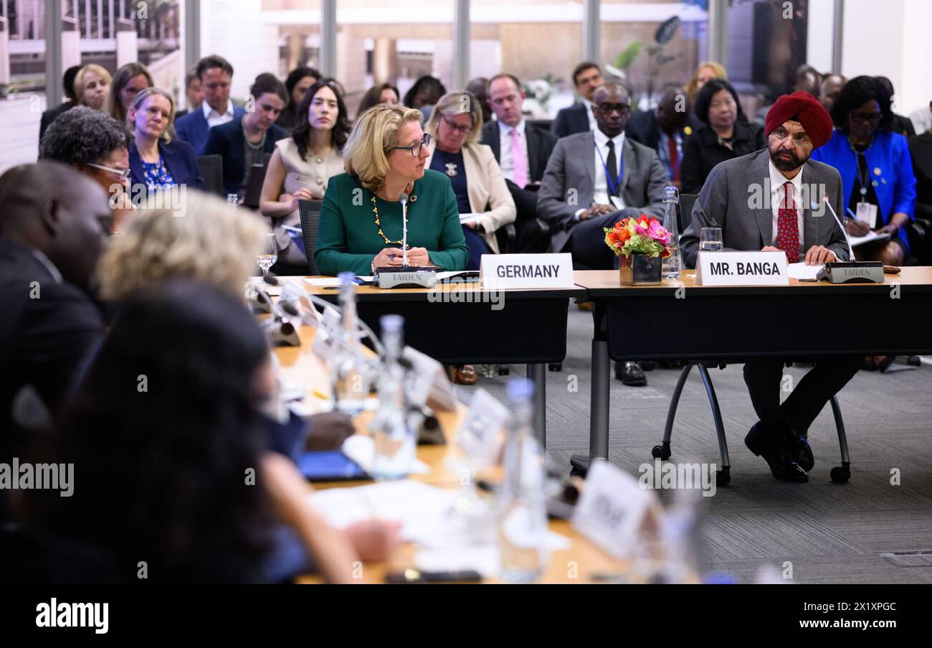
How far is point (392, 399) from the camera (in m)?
3.523
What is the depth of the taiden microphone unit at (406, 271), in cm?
693.0
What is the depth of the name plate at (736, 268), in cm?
705.5
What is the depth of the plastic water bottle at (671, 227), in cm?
762.9
